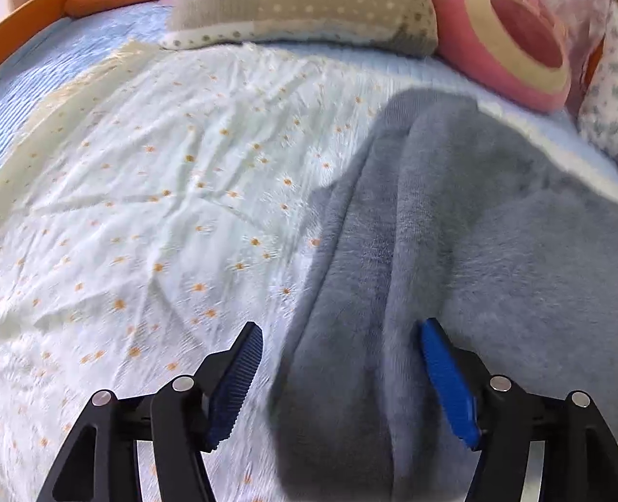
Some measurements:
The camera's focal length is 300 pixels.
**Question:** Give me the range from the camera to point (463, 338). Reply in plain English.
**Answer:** 4.4 inches from the camera.

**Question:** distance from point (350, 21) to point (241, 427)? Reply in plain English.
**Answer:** Somewhere around 17.3 inches.

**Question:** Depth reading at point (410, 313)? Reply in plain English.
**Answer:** Its depth is about 4.6 inches.

